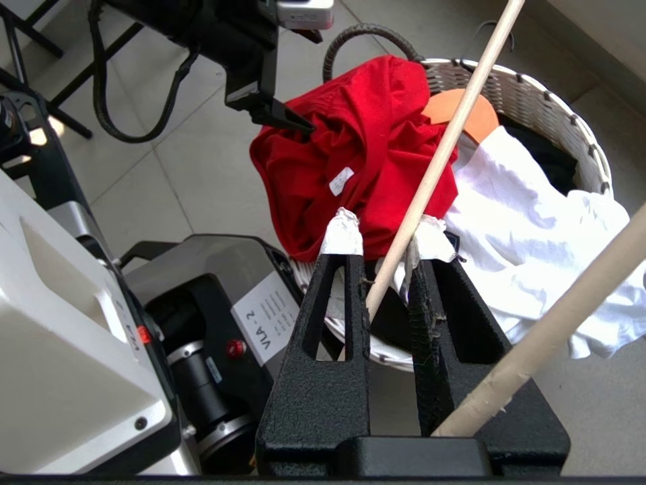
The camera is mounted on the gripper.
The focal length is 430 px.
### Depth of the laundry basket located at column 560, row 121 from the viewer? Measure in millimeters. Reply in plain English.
The laundry basket located at column 560, row 121 has a depth from the camera of 465 millimeters.

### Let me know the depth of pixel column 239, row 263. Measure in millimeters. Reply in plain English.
Pixel column 239, row 263 lies at roughly 702 millimeters from the camera.

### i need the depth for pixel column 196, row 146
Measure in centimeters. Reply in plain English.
The distance from the camera to pixel column 196, row 146 is 118.5 centimeters.

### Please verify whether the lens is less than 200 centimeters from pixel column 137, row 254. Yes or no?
yes

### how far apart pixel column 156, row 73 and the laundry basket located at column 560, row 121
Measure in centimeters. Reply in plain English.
Measured point to point, pixel column 156, row 73 and the laundry basket located at column 560, row 121 are 118.7 centimeters apart.

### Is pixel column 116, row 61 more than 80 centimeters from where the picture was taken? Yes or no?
yes

